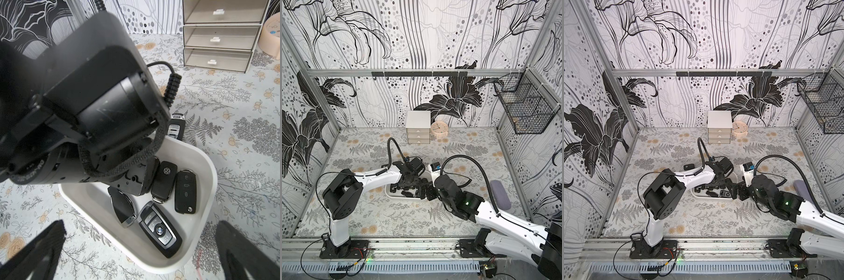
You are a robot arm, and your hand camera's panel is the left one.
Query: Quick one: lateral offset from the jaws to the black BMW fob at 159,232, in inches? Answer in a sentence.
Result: With respect to the gripper tips, the lateral displacement of the black BMW fob at 159,232 is 1.2 inches to the right.
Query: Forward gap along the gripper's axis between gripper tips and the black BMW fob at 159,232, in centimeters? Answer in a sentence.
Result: Projected onto the approach axis, the distance from the fingertips to the black BMW fob at 159,232 comes to 9.1 centimeters.
